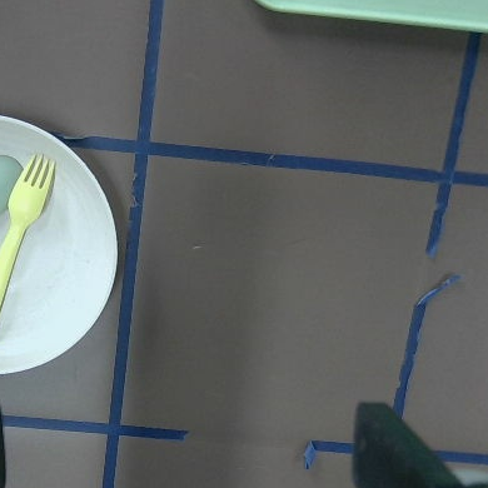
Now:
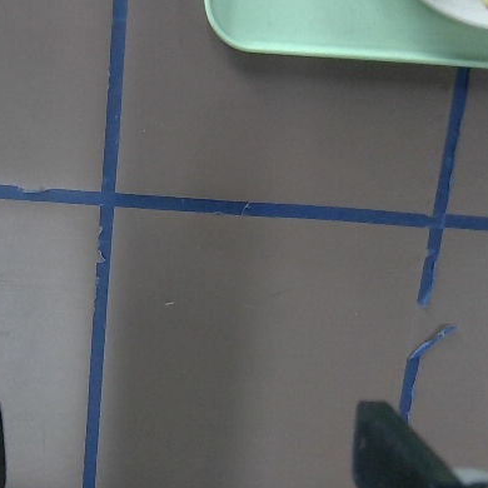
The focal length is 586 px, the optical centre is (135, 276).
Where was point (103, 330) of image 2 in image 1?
[133, 271]
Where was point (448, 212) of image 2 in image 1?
[456, 168]
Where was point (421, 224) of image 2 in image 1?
[431, 179]
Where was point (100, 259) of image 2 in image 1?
[134, 204]
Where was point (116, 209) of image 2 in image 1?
[150, 157]
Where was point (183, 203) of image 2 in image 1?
[212, 153]
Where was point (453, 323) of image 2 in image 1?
[457, 273]
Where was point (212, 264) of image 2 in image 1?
[236, 211]
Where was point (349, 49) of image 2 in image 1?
[371, 12]
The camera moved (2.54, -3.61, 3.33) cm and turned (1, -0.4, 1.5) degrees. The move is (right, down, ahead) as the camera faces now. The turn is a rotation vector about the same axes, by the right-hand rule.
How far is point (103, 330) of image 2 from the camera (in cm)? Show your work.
Match in image 1: (133, 271)
Lens distortion: small
Without the rotation = (133, 271) rotated by (-1, 0.4, -1.5) degrees = (137, 281)
Disparity in y = 281 − 330 = -49 px
Pixels from centre = 281 − 276 = 5 px
Depth = (focal length × move down − pixels from centre × move ahead) / disparity = (586 × (-3.61) − 5 × 3.33) / (-49) = (-2115.46 − 16.65) / (-49) = -2132.11 / (-49) = 43.5 cm
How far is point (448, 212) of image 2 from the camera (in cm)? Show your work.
Match in image 1: (456, 168)
Lens distortion: small
Without the rotation = (456, 168) rotated by (-1, 0.4, -1.5) degrees = (457, 170)
Disparity in y = 170 − 212 = -42 px
Pixels from centre = 170 − 276 = -106 px
Depth = (focal length × move down − pixels from centre × move ahead) / disparity = (586 × (-3.61) − (-106) × 3.33) / (-42) = (-2115.46 − (-352.98)) / (-42) = -1762.48 / (-42) = 42.0 cm
